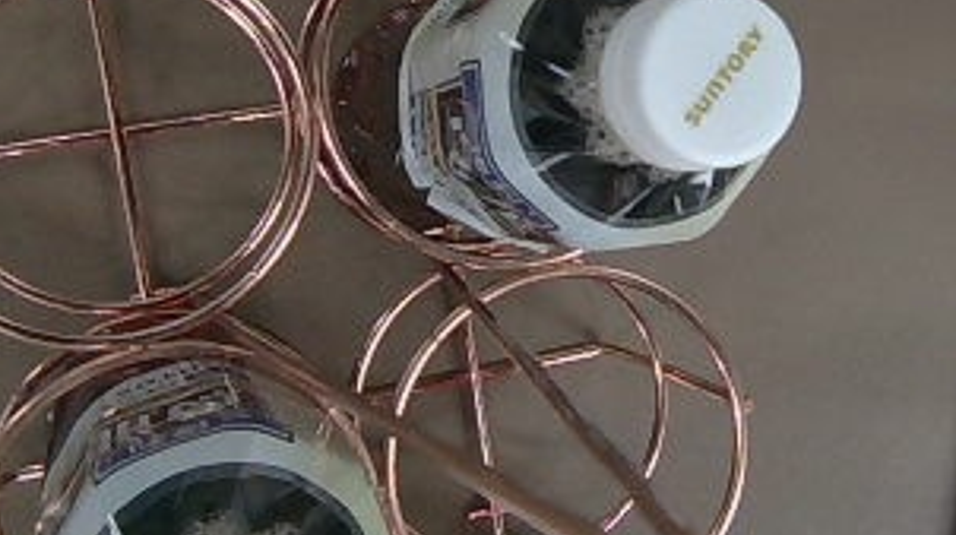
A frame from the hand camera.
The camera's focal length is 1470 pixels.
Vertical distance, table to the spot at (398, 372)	0.0 cm
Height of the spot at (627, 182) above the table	15.3 cm
